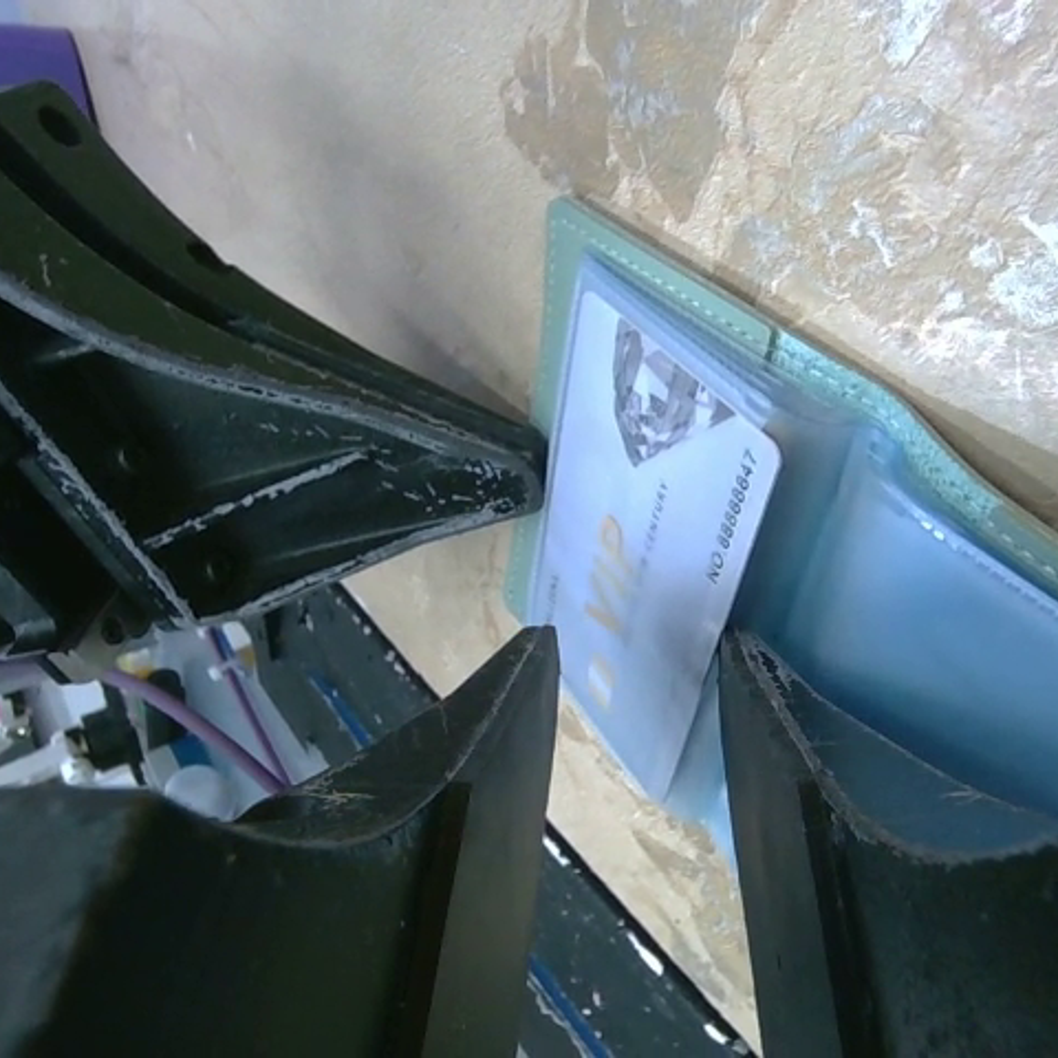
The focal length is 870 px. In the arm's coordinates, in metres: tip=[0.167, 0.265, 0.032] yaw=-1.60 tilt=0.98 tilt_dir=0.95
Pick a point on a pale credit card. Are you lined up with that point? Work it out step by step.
Pale credit card: at (660, 474)
Where the gripper would land if lowered vertically: (671, 631)
Error right in the image ≈ -0.003 m
Error up in the image ≈ 0.028 m
Image right, in the arm's axes = (cos(yaw), sin(yaw)) = (cos(-1.60), sin(-1.60)) = (-0.029, -1.000)
Image up, in the arm's axes = (-sin(yaw), cos(yaw)) = (1.000, -0.029)
Move = error right × image right + error up × image up = -0.003 × (-0.029, -1.000) + 0.028 × (1.000, -0.029) = (0.028, 0.002) m
Goal = tip + move = (0.167, 0.265) + (0.028, 0.002) = (0.195, 0.267) m
Length of the move = √(0.028² + 0.002²) = 0.028 m
Lined up (within 0.02 m)? 0.028 ≥ 0.02, so no
